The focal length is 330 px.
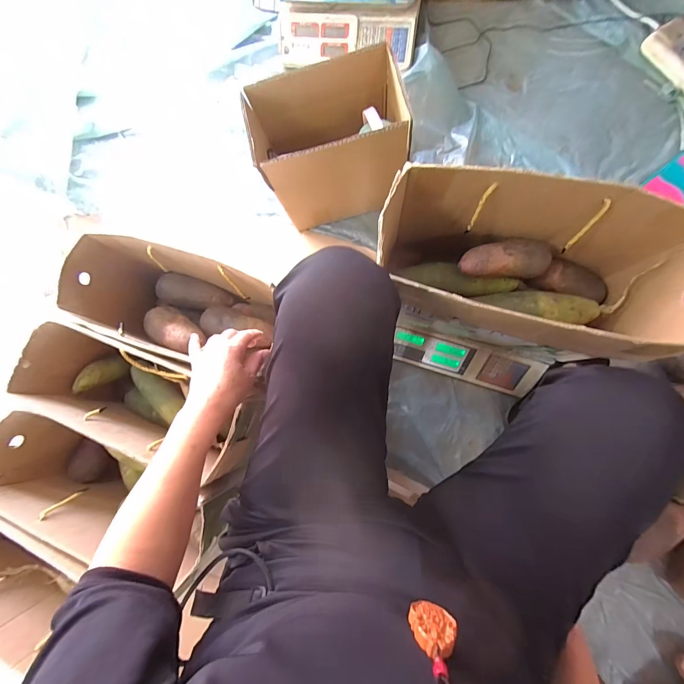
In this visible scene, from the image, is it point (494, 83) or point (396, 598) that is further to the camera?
point (494, 83)

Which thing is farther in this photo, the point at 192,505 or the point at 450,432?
the point at 450,432

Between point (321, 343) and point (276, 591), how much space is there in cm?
23.9

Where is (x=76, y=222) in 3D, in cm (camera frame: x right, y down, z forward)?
(-69.7, -31.4, 87.5)

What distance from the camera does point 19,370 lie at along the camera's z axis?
53.3cm

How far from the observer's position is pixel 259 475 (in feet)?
1.208

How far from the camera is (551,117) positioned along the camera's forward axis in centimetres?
77.4

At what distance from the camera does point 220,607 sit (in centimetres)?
35.2

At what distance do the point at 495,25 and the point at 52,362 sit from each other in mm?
1201

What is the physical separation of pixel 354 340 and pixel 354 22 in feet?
2.816

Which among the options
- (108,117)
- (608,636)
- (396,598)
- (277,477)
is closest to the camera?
(396,598)

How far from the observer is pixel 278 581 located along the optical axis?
12.53 inches

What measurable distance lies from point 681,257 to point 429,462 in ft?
1.724

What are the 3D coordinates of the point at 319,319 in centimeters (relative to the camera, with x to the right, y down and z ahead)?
(-2.2, -2.3, 32.7)

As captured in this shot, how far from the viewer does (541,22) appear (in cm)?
79.6

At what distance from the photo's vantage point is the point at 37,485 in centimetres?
61.0

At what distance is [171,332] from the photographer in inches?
24.80

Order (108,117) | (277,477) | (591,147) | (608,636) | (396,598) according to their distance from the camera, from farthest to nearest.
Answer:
(108,117) > (591,147) > (608,636) > (277,477) > (396,598)

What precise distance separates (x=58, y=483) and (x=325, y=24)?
115.4cm

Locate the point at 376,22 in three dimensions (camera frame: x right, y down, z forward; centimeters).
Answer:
(8.0, -73.5, 76.8)

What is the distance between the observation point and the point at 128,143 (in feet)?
2.955

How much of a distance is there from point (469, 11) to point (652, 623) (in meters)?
1.395
